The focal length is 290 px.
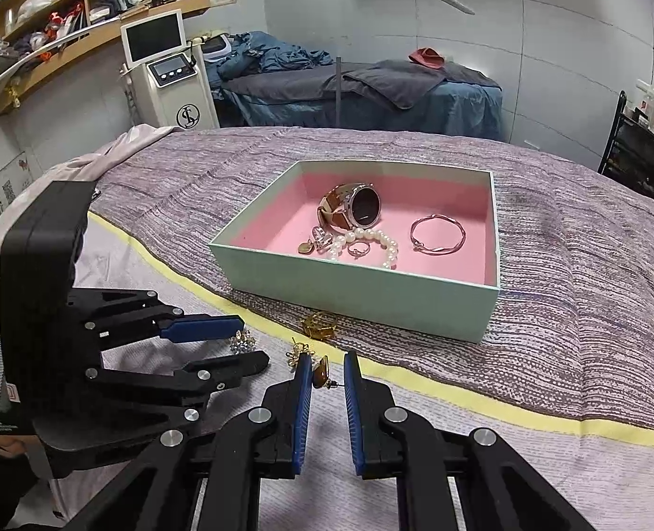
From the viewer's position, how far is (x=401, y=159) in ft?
1.20

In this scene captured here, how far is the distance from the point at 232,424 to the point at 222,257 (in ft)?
0.52

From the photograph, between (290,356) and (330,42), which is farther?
(330,42)

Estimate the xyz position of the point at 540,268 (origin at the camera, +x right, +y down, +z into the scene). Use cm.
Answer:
(17.0, -0.1, 18.6)

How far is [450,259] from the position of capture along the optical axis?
0.22 meters

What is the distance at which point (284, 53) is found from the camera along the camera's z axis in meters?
1.47

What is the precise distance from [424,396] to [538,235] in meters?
0.18

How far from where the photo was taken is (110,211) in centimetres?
38.7

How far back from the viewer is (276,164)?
0.41 m

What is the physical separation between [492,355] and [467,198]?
0.15 meters

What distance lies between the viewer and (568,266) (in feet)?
0.59

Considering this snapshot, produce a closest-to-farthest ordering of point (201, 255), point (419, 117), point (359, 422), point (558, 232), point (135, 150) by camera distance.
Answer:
point (359, 422) → point (558, 232) → point (201, 255) → point (135, 150) → point (419, 117)

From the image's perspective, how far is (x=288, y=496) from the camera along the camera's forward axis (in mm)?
109

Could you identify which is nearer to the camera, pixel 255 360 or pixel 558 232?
pixel 255 360

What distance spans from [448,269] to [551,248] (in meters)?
0.10

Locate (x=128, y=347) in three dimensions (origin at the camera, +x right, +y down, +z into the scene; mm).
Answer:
(-165, 65, 192)

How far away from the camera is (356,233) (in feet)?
0.84

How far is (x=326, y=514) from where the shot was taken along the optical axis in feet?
0.33

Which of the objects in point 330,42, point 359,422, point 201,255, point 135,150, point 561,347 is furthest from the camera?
point 330,42

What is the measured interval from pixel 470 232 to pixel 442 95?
28.21 inches

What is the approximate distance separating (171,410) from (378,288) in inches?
4.96

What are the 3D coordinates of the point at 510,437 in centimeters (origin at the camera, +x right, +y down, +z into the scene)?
(9.8, 8.9, 11.1)

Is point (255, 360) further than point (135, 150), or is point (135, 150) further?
point (135, 150)
